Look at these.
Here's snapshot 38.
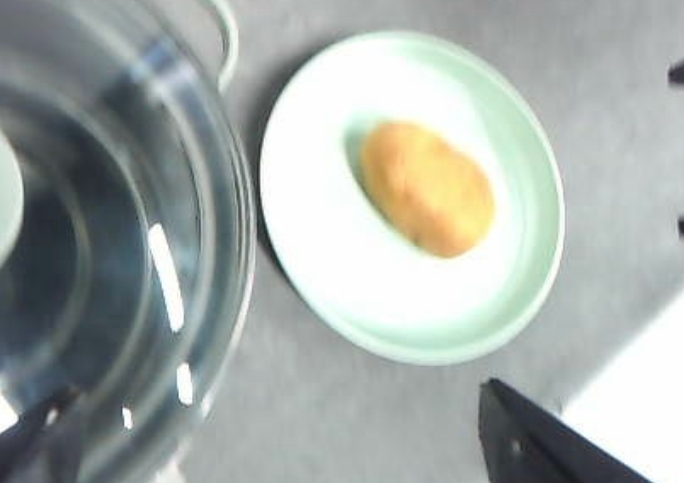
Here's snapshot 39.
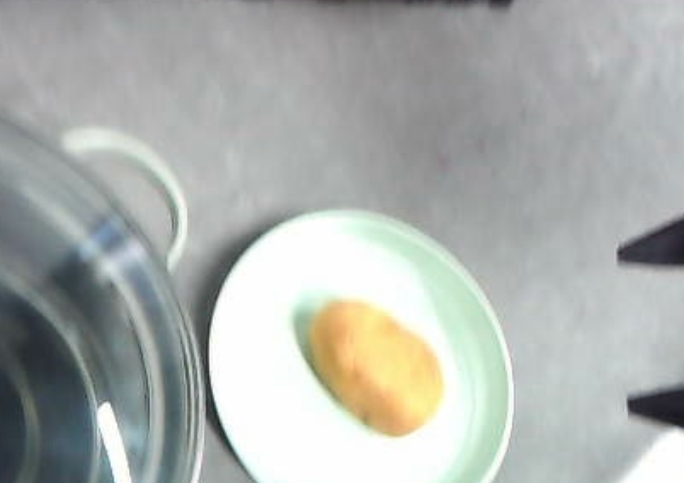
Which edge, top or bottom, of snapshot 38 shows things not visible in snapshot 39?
bottom
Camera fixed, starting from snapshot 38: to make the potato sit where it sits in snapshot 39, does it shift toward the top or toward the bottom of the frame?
toward the bottom
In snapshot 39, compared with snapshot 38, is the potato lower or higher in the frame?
lower
